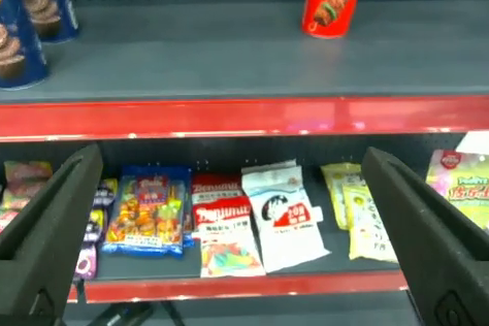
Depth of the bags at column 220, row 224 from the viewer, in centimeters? ~70 cm
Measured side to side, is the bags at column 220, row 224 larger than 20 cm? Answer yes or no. no
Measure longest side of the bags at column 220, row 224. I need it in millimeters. ~161 mm
